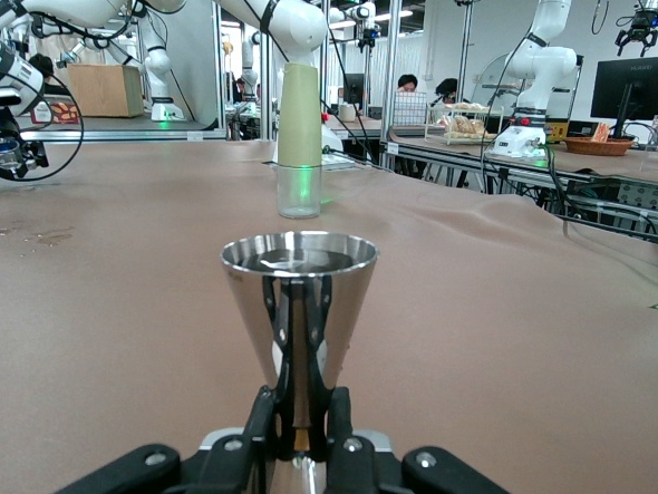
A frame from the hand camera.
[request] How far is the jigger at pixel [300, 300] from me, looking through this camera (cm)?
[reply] Roughly 10.7cm from the viewpoint.
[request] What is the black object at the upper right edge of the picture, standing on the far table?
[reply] It is a computer monitor.
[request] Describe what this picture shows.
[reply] A black gripper holds a shiny cone-shaped metal cup over a brown-covered table, with a green and clear object standing behind it and white robot arms in a workshop beyond.
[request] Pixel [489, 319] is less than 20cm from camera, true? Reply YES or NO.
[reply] NO.
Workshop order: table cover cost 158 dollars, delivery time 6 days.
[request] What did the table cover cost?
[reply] The table cover cost 158 dollars.
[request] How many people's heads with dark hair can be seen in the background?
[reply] Two heads
